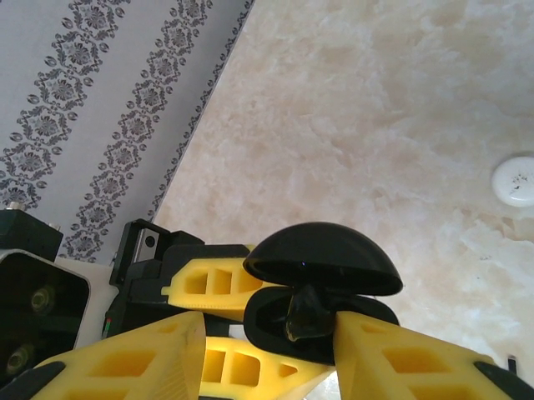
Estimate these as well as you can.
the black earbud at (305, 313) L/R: right
